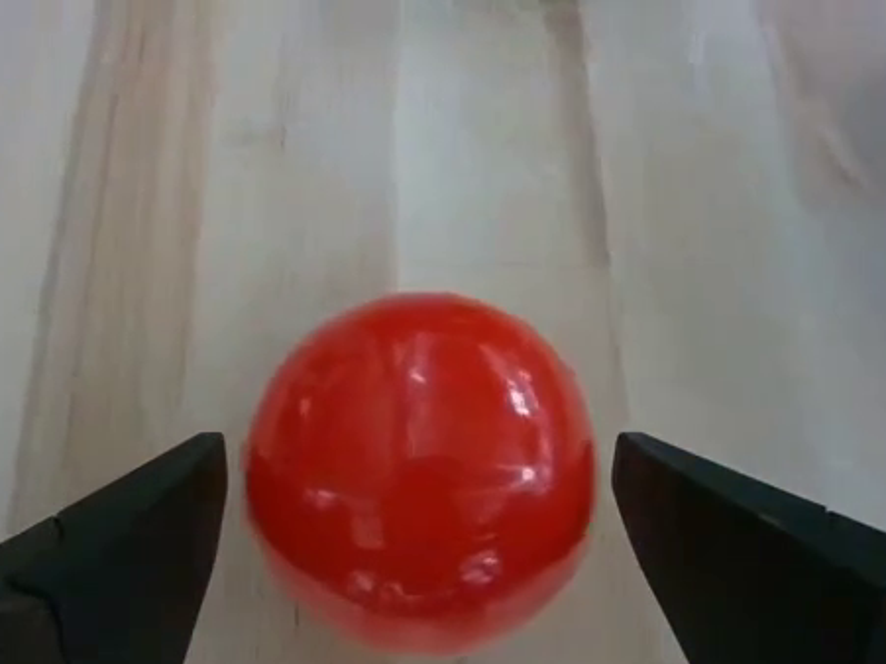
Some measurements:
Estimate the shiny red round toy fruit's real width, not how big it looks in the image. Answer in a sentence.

I'd estimate 0.051 metres.

